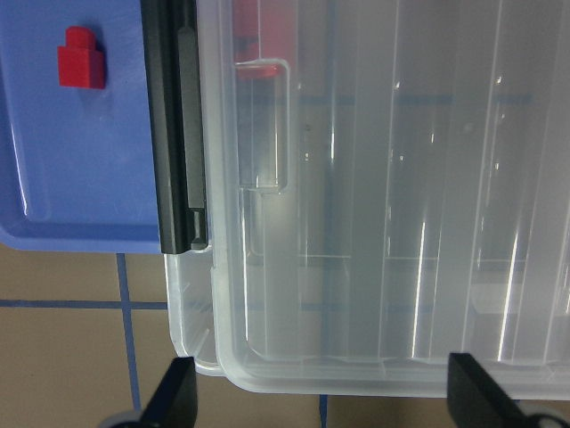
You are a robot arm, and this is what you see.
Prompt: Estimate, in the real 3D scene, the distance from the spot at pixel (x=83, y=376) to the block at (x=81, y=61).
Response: 38.2 cm

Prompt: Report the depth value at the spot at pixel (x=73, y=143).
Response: 44.6 cm

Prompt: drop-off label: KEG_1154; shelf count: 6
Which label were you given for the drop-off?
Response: KEG_1154

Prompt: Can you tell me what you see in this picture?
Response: A large clear plastic container and its black latch sit beside a blue tray holding a small red block, with your gripper fingers visible at the bottom.

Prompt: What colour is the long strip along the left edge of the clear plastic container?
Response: The strip is black.

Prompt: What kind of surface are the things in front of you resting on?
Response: A brown surface with blue grid lines

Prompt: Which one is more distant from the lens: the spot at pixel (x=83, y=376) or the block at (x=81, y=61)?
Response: the spot at pixel (x=83, y=376)

